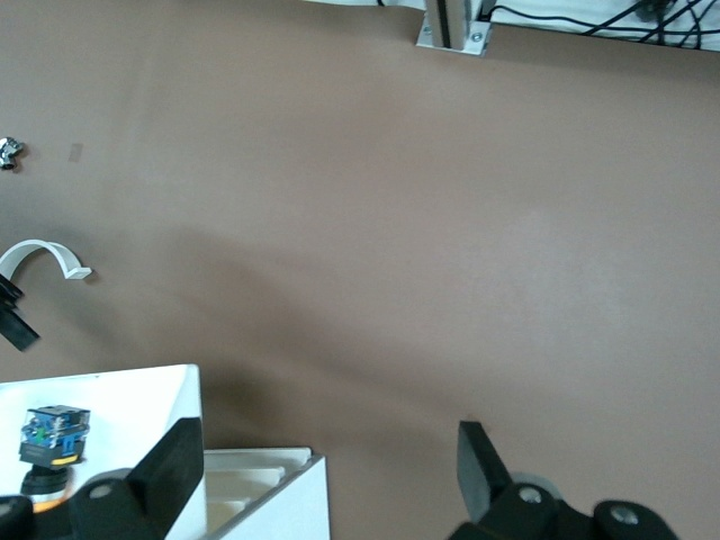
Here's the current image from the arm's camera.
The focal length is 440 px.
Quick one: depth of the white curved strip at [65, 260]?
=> 629 millimeters.
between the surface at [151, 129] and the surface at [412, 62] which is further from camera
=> The surface at [151, 129].
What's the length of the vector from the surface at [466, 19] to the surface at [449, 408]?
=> 435 millimeters.
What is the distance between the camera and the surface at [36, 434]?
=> 335 millimeters.
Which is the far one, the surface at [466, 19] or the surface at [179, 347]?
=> The surface at [179, 347].
